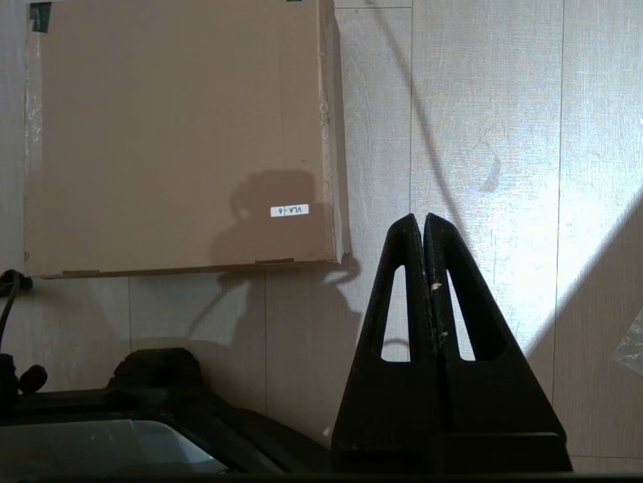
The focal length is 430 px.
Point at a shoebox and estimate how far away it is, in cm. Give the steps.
Position in the image: (180, 138)
Opposite edges: (37, 140), (333, 129)
Size in pixels = sqrt((333 - 37)**2 + (140 - 129)**2) = 296 px
Real size ~ 34.2 cm
Depth = focal length * real size / size in pixels = 430 * 34.2 / 296 = 49.7 cm
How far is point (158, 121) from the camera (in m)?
0.498
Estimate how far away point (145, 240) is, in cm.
48.6
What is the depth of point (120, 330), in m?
0.655
